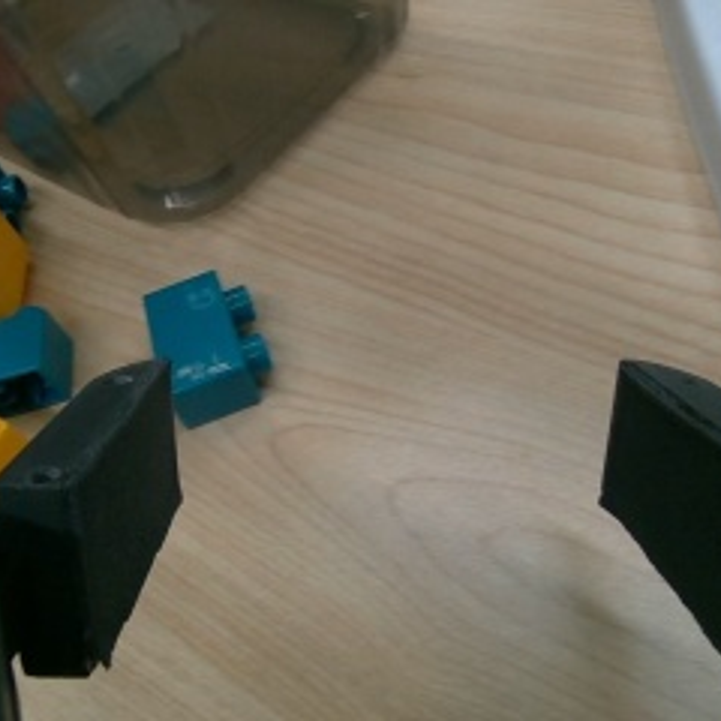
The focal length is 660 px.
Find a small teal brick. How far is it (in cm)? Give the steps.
Pixel: (199, 313)
Endpoints: (186, 280), (234, 409)
Span in the image = sqrt((234 - 186)^2 + (409 - 280)^2) = 138 px
True span: about 3.4 cm
Depth = focal length * true span / span in the image = 660 * 3.4 / 138 = 16.3 cm
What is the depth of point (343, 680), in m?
0.12
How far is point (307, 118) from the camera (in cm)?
19.7
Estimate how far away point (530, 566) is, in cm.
12.3
